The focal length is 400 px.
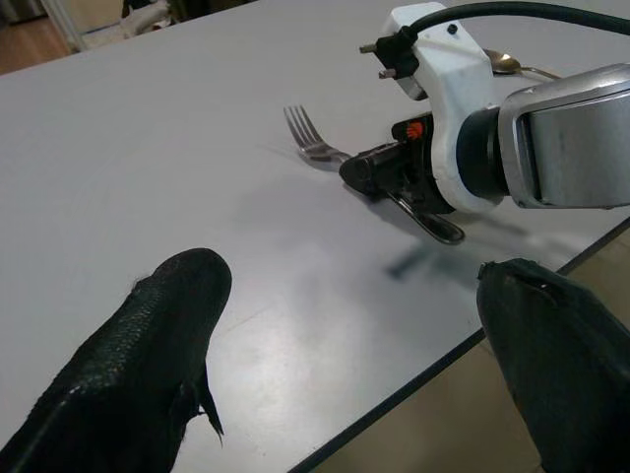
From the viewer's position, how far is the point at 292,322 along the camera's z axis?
254mm

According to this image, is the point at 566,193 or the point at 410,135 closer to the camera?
the point at 566,193

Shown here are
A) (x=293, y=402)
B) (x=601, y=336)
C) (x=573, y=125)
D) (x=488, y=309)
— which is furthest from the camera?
(x=293, y=402)

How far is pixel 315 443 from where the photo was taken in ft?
0.680

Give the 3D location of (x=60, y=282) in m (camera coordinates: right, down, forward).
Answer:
(-0.189, 0.035, 0.294)

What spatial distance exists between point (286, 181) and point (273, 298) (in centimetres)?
11.7

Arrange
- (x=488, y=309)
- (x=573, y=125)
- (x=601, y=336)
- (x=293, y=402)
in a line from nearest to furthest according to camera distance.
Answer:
(x=601, y=336) < (x=488, y=309) < (x=573, y=125) < (x=293, y=402)

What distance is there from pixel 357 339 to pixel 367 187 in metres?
0.114

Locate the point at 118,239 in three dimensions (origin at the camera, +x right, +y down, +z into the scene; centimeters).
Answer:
(-15.8, 0.4, 31.7)

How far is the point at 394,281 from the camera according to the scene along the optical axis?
26.8 cm

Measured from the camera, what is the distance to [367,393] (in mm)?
222

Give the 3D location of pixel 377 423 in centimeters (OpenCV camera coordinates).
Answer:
(3.4, 10.6, 22.5)

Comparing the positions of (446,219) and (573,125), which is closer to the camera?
(573,125)

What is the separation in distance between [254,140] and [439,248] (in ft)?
0.685

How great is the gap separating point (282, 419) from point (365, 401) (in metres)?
0.046

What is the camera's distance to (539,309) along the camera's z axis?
0.248 feet

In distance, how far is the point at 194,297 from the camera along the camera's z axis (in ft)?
0.263

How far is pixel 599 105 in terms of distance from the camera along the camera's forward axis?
14.7 centimetres

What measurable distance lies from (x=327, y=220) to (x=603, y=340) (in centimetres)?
25.1

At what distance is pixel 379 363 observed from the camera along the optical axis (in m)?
0.233

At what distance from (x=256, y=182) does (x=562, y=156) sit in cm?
24.0

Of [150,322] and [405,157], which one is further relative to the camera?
[405,157]

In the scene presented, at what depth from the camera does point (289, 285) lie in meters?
0.273
